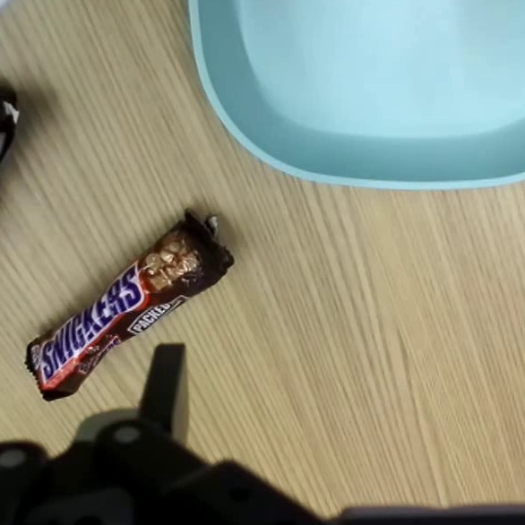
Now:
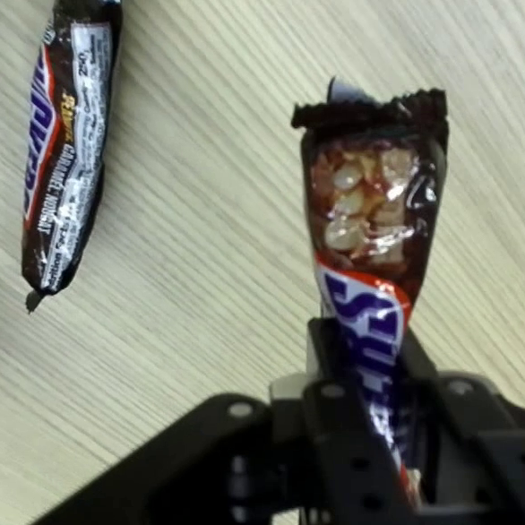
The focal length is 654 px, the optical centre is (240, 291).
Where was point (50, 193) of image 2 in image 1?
out of view
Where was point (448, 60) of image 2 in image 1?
[281, 252]
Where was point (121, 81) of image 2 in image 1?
[9, 171]
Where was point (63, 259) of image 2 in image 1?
out of view
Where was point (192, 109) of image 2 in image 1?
[63, 212]
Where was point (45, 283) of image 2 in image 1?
out of view
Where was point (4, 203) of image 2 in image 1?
out of view
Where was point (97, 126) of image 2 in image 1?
out of view
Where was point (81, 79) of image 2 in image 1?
out of view
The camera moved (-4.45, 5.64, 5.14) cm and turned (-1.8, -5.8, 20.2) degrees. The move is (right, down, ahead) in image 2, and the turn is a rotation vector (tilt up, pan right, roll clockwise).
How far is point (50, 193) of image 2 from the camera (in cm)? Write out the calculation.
Match in image 1: out of view, so can't triangulate
Depth ≈ 27.0 cm
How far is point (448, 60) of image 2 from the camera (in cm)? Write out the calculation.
Match in image 1: (281, 252)
Lens distortion: small
Corrected for the turn = (281, 252) rotated by (1.8, 5.8, -20.2) degrees = (327, 208)
Parallax in y = 208 − 60 = 148 px
Pixels from centre = 208 − 291 = -83 px
Depth = (focal length × move down − pixels from centre × move ahead) ÷ parallax = (654 × 5.64 − (-83) × 5.14) ÷ 148 = (3688.56 − (-426.62)) ÷ 148 = 4115.18 ÷ 148 = 27.8 cm
